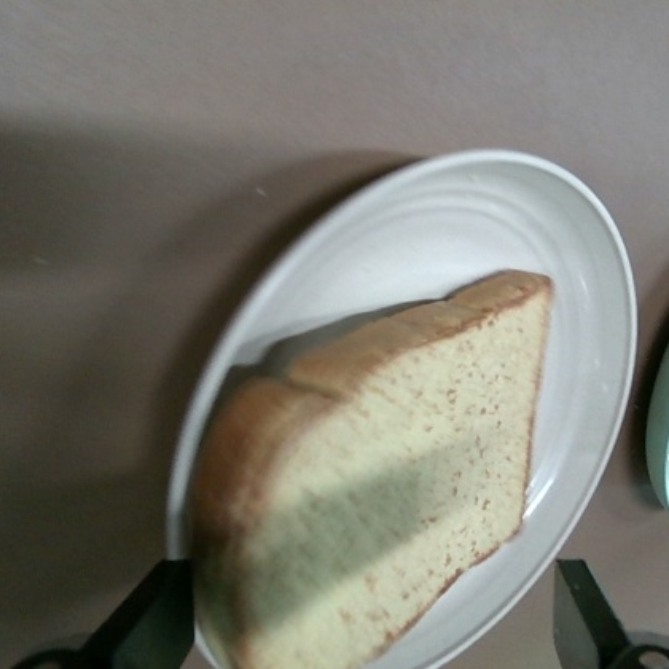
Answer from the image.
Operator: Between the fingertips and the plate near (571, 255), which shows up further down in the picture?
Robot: the fingertips
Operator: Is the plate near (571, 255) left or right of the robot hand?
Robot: right
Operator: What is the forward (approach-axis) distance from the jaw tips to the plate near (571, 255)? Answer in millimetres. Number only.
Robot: 88
